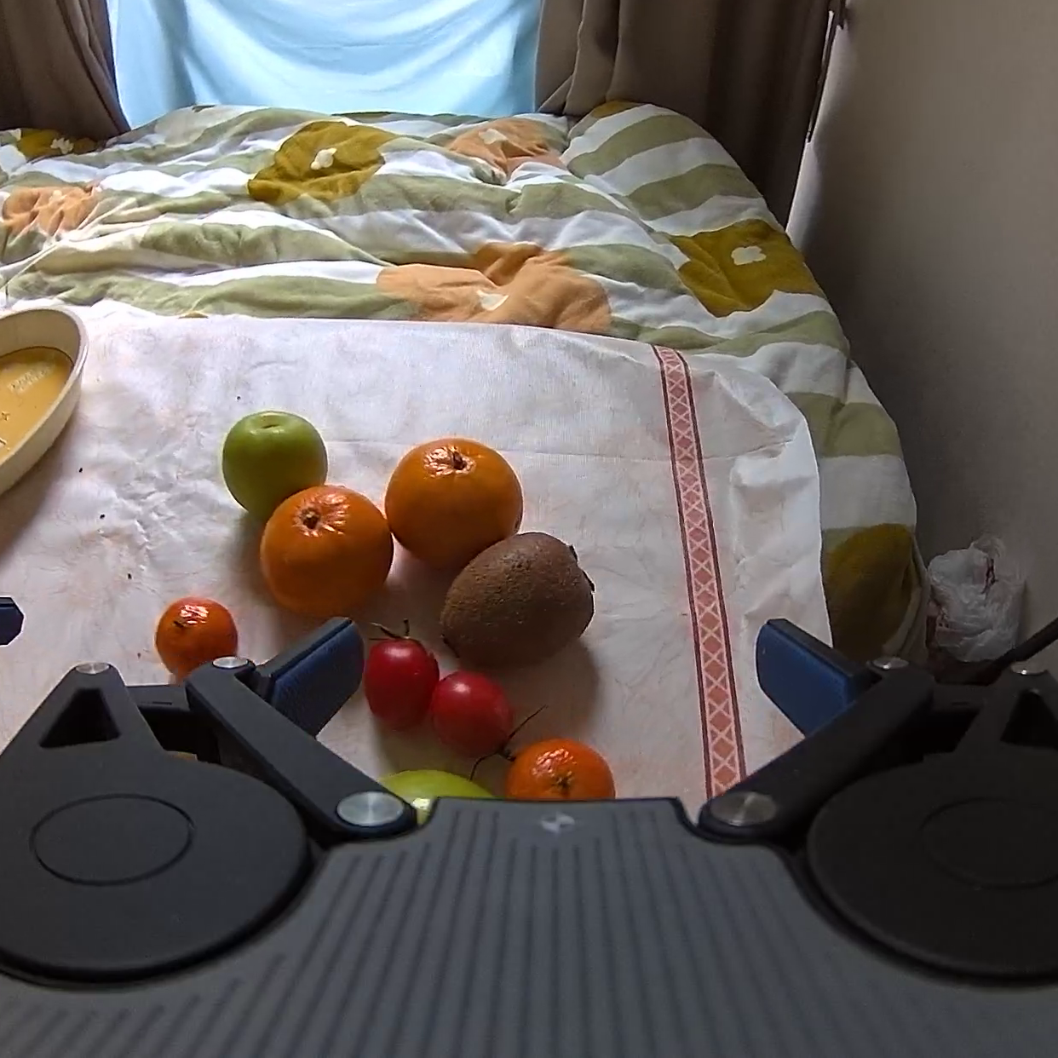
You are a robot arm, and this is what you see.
Between the blue sheet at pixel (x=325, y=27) and the flowered striped quilt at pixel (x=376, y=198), the one more in the foreground is the flowered striped quilt.
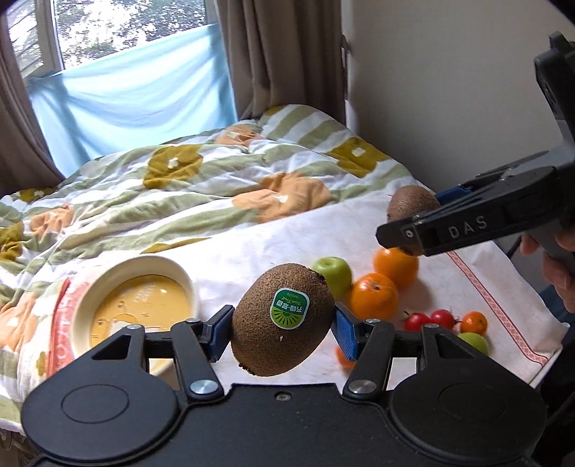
Between the stickered kiwi and the white cloth, the one more in the foreground is the stickered kiwi.
